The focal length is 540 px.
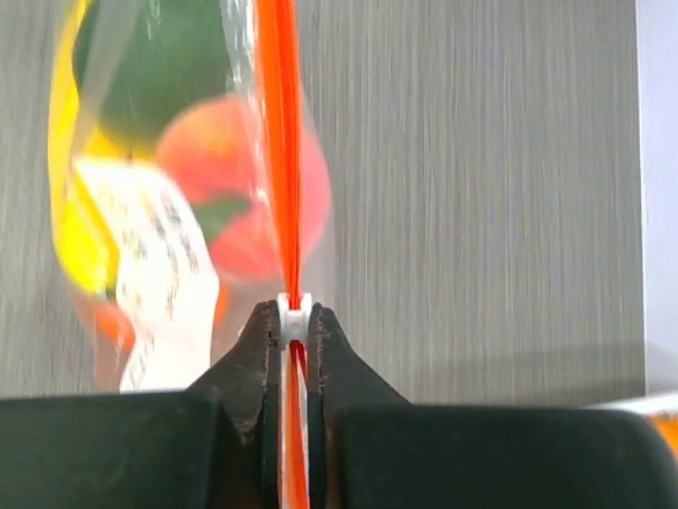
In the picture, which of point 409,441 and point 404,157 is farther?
point 404,157

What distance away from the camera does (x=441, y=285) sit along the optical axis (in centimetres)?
48.8

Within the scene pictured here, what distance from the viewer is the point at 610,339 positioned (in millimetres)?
590

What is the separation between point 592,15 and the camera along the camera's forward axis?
621 mm

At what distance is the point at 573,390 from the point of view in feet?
1.828

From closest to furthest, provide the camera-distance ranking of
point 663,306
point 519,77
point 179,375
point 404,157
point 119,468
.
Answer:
point 119,468, point 179,375, point 404,157, point 519,77, point 663,306

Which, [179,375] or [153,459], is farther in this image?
[179,375]

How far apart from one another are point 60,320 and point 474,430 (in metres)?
0.361

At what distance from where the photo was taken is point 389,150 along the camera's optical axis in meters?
0.473

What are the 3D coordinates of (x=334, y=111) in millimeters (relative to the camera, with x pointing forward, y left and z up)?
(450, 4, 121)

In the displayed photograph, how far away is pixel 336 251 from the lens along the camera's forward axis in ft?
1.444

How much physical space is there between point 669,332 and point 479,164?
29.4 centimetres

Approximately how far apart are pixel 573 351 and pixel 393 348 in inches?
8.72

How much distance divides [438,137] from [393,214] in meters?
0.092

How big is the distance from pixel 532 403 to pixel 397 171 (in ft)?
0.865

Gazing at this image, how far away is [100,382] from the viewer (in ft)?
1.140

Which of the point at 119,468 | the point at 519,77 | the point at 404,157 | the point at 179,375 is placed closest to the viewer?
the point at 119,468

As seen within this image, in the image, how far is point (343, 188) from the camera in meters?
0.449

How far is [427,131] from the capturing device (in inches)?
19.52

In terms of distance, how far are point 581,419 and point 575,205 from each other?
1.962 feet

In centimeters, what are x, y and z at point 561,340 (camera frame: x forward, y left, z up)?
(55.5, -22.6, -8.7)

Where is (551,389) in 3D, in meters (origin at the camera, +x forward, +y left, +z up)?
(0.543, -0.212, -0.135)

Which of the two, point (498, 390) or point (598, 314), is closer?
point (498, 390)
